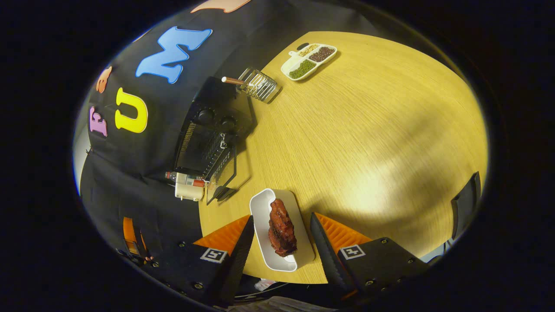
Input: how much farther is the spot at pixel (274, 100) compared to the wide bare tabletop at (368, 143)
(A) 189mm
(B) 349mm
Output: (A) 189mm
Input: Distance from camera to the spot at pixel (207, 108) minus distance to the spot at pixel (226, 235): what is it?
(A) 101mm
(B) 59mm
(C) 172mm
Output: (C) 172mm
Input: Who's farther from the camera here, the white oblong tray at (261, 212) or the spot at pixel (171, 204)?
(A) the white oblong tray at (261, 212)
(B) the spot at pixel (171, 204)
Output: (B) the spot at pixel (171, 204)
